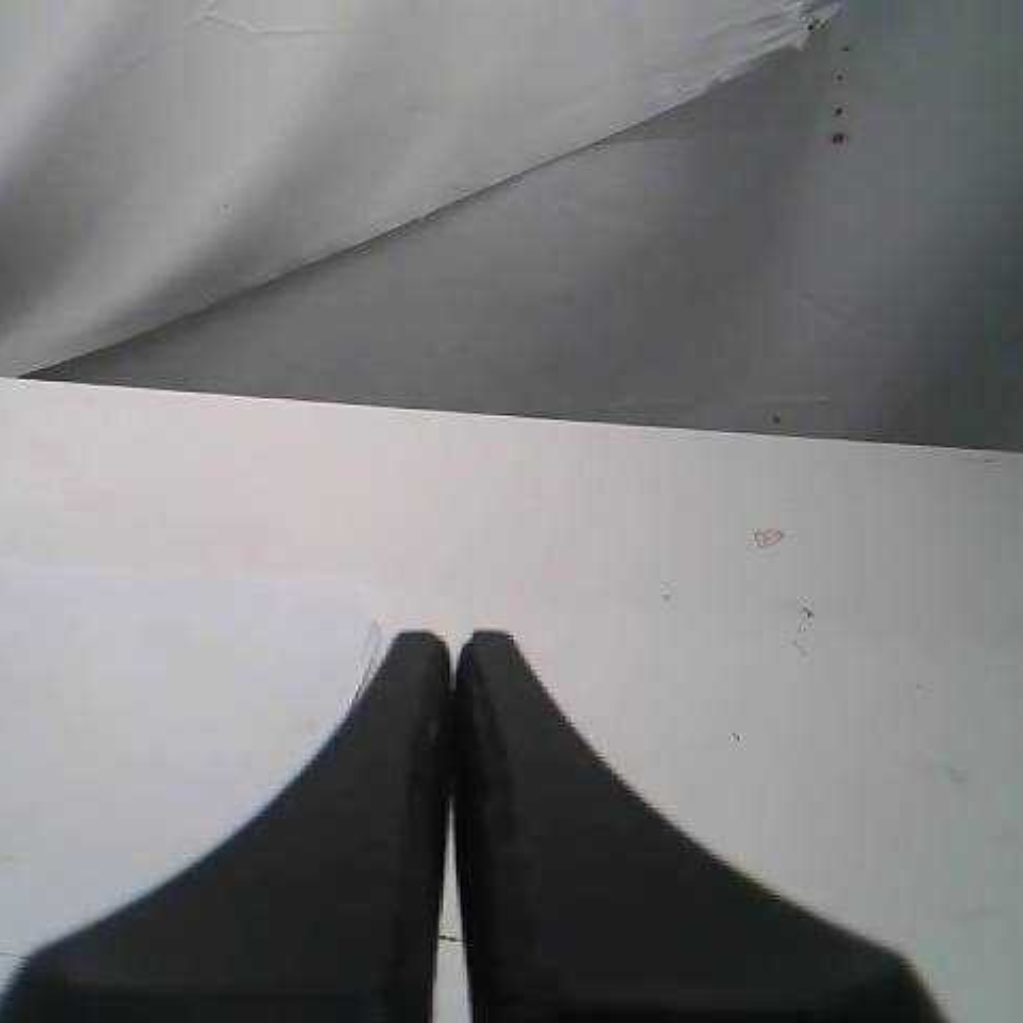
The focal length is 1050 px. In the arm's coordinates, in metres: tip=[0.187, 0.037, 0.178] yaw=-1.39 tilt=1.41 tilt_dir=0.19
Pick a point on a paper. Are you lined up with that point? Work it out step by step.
Paper: pixel (35, 744)
Where the gripper would land if lowered vertically: below the image
Gap right in the image ≈ -0.160 m
Gap up in the image ≈ 0.217 m
Image right, in the arm's axes = (cos(yaw), sin(yaw)) = (cos(-1.39), sin(-1.39)) = (0.180, -0.984)
Image up, in the arm's axes = (-sin(yaw), cos(yaw)) = (0.984, 0.180)
Move = gap right × image right + gap up × image up = -0.160 × (0.180, -0.984) + 0.217 × (0.984, 0.180) = (0.185, 0.197) m
Goal = tip + move = (0.187, 0.037) + (0.185, 0.197) = (0.372, 0.234) m
Length of the move = √(0.185² + 0.197²) = 0.270 m
Lined up (within 0.02 m)? 0.270 ≥ 0.02, so no
